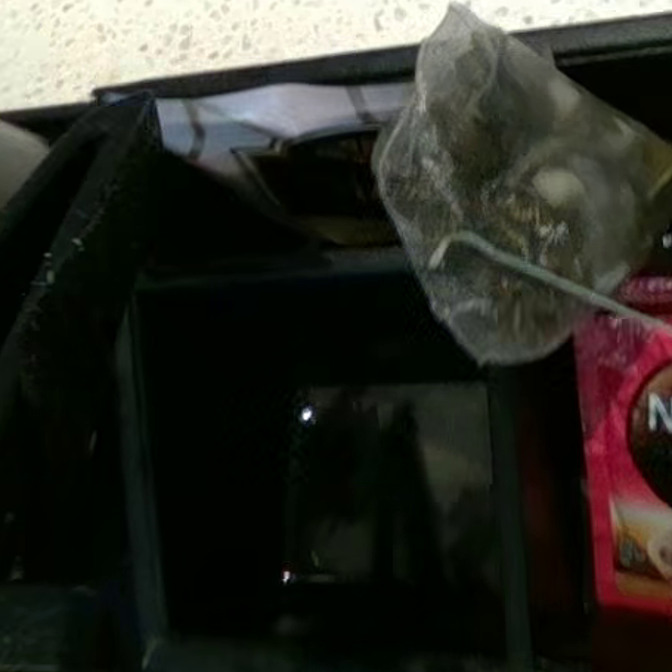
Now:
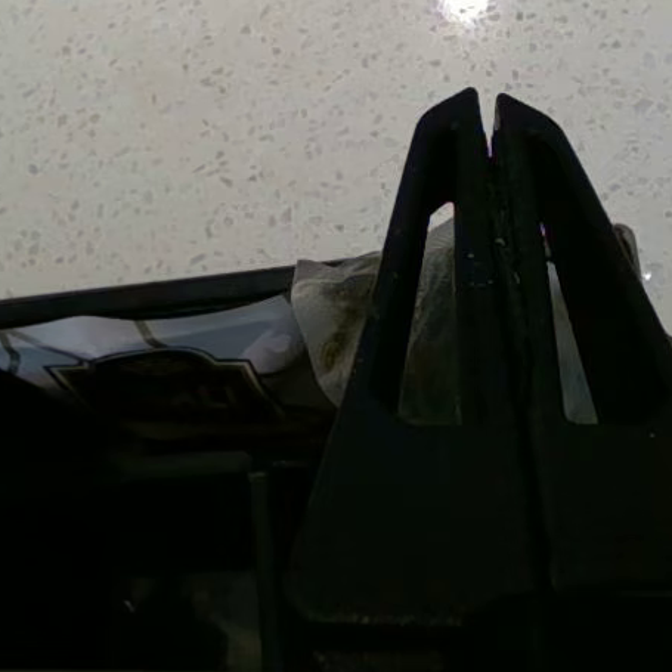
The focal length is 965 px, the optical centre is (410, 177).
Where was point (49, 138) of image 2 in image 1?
out of view
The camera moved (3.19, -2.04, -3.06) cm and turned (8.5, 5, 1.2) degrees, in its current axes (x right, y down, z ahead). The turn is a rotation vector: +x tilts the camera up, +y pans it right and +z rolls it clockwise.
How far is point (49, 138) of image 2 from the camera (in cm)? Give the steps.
Same point in image 1: out of view, so can't triangulate
Depth by eye ≈ 35.0 cm
